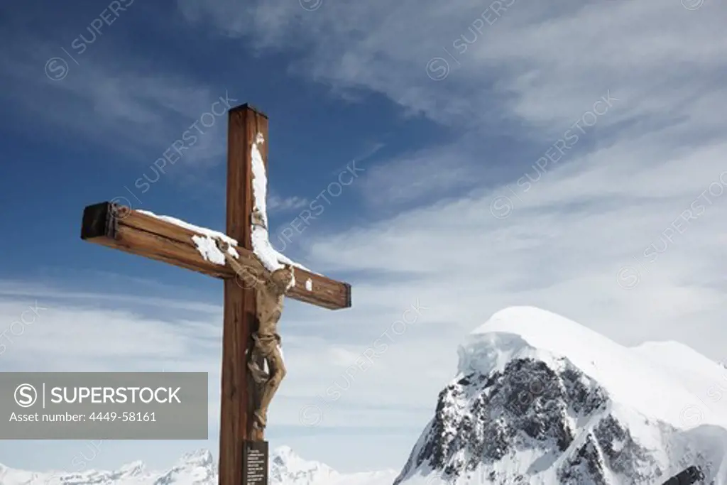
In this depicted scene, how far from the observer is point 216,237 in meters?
5.73

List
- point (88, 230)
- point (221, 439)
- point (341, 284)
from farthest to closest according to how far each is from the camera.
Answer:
point (341, 284) → point (221, 439) → point (88, 230)

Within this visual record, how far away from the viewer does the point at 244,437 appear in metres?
5.76

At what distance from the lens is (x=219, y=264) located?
18.7 ft

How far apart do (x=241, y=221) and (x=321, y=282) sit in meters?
1.12

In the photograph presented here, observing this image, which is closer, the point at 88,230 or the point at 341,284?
the point at 88,230

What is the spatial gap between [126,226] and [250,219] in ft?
5.10

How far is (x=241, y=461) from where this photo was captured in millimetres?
5738

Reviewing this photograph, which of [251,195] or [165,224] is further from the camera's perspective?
[251,195]

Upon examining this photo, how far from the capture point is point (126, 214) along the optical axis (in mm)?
4797

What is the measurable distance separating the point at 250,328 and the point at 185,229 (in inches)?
38.8

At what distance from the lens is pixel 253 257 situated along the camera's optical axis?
19.9 feet

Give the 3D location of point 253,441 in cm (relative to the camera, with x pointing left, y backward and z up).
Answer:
(81, -579, -146)

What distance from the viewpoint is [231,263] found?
5789 millimetres

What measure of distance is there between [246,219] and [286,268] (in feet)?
1.66

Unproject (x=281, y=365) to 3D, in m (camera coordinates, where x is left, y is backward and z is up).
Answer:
(0.61, -5.90, -0.92)

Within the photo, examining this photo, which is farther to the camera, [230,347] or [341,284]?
[341,284]

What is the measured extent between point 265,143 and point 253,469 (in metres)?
2.63

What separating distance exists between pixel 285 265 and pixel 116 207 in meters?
1.95

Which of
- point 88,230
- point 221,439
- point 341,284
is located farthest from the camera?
point 341,284

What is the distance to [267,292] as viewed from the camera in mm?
6008

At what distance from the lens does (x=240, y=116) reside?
6.59 m

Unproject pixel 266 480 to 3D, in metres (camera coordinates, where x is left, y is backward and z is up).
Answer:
(0.75, -6.10, -1.84)
